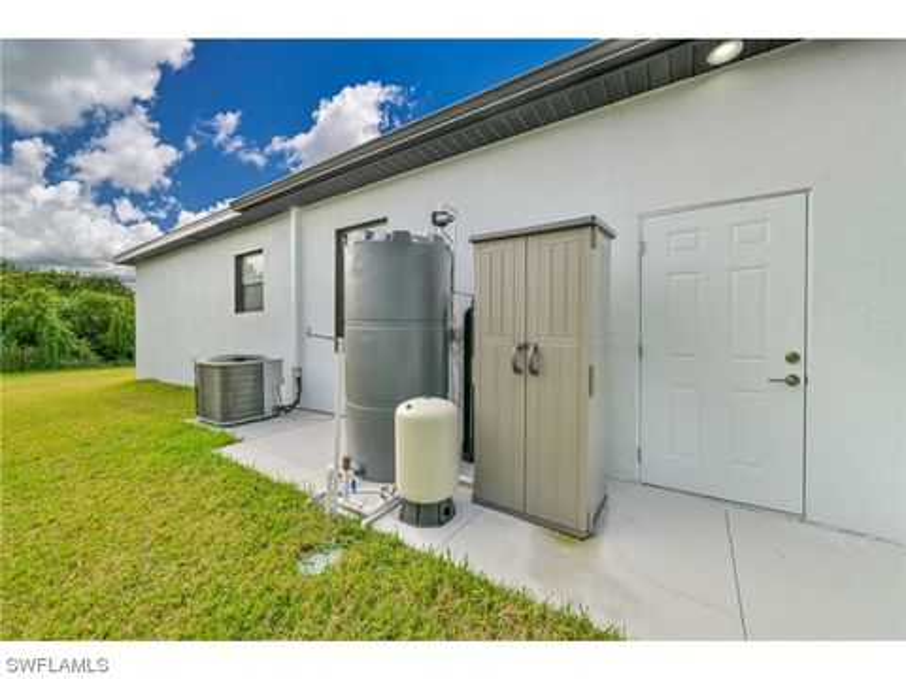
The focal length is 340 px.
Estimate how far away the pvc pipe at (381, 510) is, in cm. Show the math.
Edges: (361, 524), (400, 499)
Real span ≈ 32.0 cm
Span in the image = sqrt((400 - 361)^2 + (524 - 499)^2) = 46 px
Depth = focal length * real span / span in the image = 340 * 32.0 / 46 = 236.5 cm
